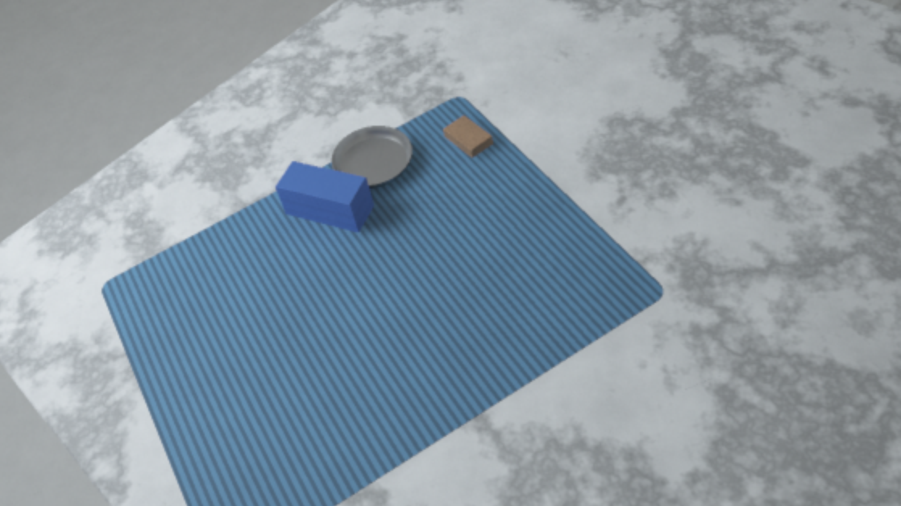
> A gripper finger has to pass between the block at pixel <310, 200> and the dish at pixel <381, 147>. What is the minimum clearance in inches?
0.4 inches
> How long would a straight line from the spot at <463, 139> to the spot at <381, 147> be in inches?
4.0 inches
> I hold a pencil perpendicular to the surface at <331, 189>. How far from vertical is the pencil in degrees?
0 deg
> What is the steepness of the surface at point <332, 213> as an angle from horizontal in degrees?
90 deg
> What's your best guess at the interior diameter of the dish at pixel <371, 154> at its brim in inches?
3.7 inches
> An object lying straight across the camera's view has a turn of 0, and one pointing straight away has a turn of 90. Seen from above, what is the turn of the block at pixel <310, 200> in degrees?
22 deg
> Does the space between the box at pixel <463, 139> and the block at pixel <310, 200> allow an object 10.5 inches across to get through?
No
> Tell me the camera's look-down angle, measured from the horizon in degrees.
53 deg
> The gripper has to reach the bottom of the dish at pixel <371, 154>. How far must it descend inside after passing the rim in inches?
0.5 inches
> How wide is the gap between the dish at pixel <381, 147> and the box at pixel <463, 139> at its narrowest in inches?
1.7 inches
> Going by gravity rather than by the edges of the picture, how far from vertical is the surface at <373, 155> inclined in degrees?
90 deg
